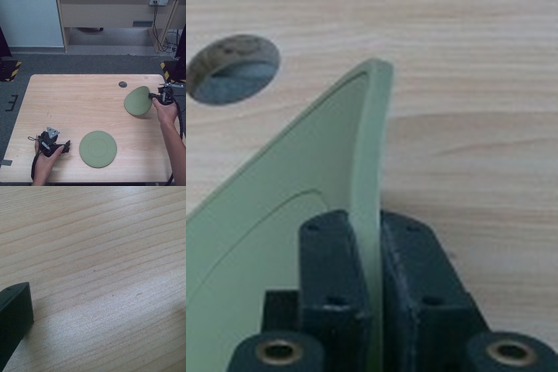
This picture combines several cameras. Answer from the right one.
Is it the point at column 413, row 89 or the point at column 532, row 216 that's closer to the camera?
the point at column 532, row 216
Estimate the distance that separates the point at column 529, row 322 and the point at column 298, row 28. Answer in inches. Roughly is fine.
7 inches
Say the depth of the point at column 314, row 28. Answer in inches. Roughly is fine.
12 inches
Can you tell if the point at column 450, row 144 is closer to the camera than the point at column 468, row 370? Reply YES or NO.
NO
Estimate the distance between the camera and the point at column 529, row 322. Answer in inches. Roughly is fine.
8 inches
